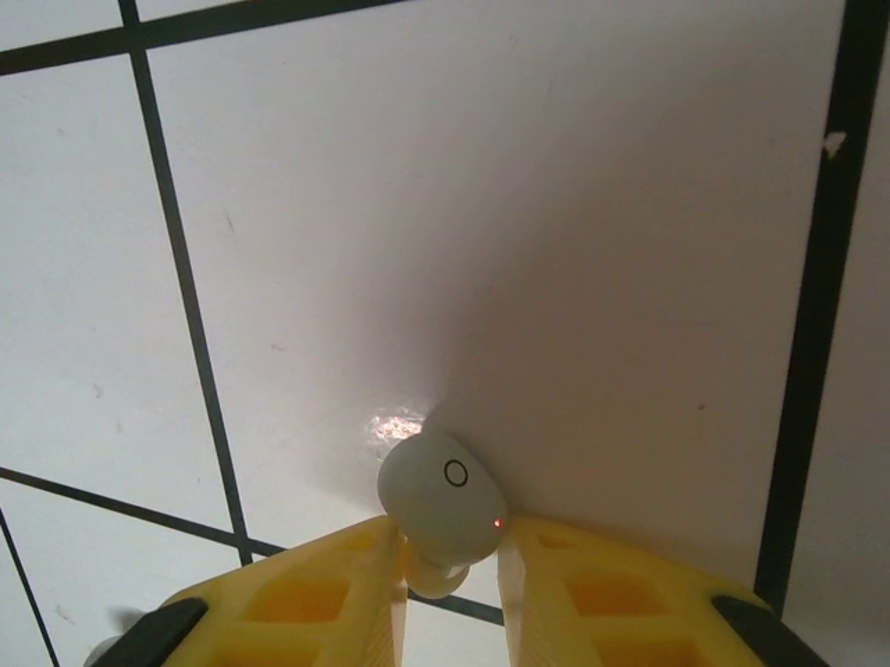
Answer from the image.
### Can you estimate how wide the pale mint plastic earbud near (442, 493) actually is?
1.8 centimetres.

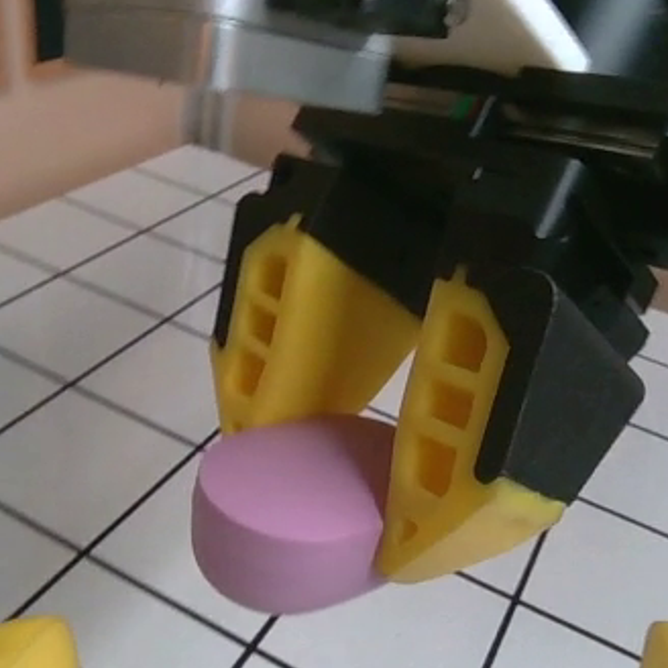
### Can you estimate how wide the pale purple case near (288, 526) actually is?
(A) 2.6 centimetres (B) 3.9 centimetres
B

